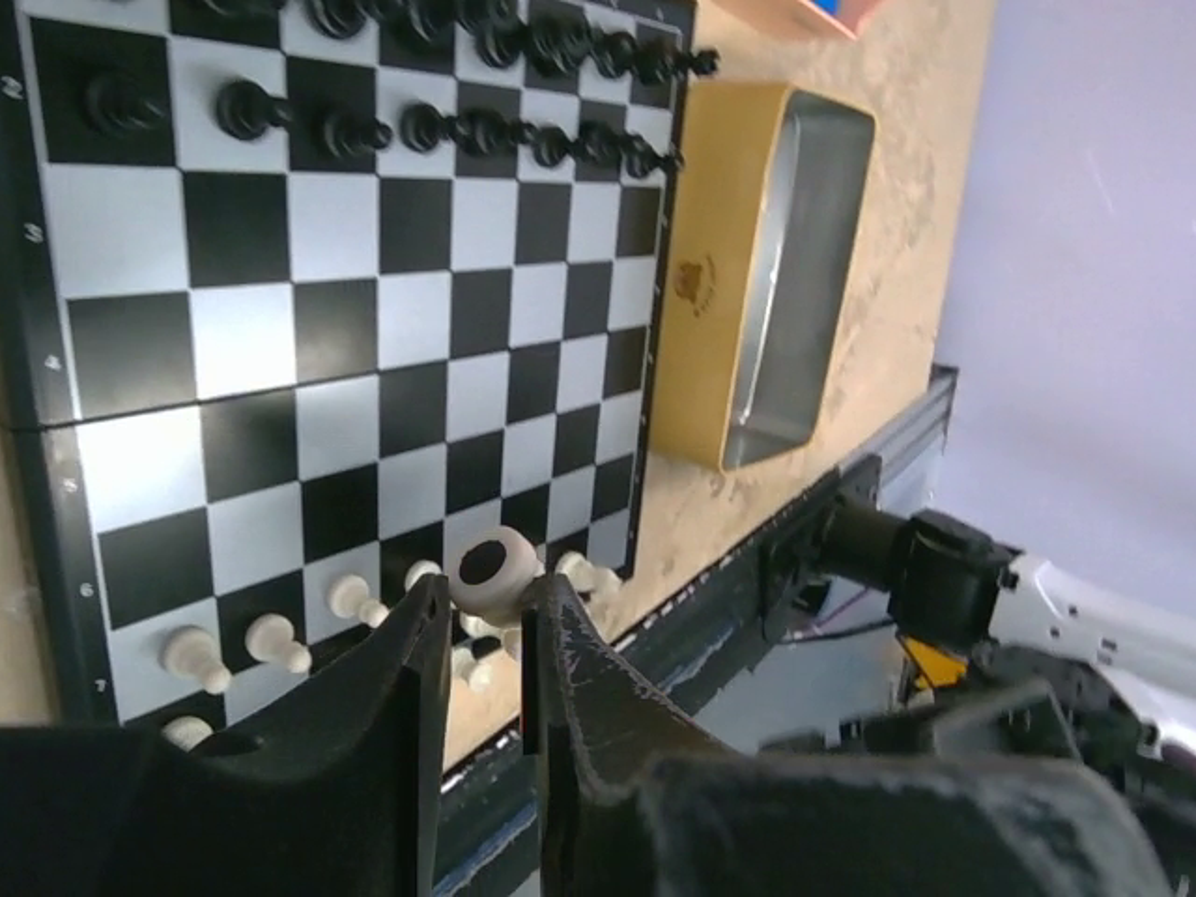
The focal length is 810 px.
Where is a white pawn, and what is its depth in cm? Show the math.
Location: (270, 636)
Opposite edges: (246, 630), (309, 651)
Size in the image = sqrt((309 - 246)^2 + (651 - 630)^2) = 66 px
Physical size: about 2.2 cm
Depth = focal length * physical size / size in the image = 810 * 2.2 / 66 = 27.0 cm
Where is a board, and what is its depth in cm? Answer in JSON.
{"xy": [324, 344], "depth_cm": 25.5}
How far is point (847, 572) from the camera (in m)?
0.633
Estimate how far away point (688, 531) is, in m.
0.509
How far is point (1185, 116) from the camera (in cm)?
62.5
